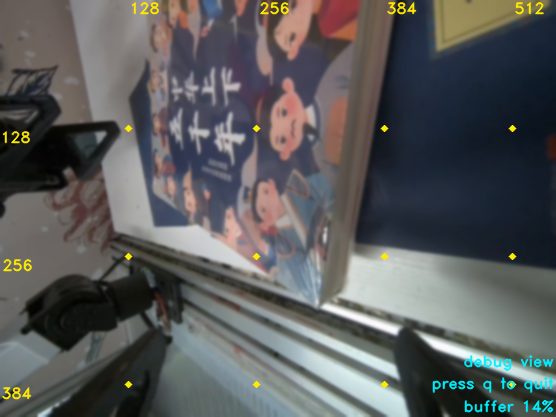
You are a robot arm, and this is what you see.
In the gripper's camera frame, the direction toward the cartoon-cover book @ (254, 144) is up.
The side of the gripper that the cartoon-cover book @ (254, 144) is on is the left.
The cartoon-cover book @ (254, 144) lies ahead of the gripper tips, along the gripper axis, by 75mm.
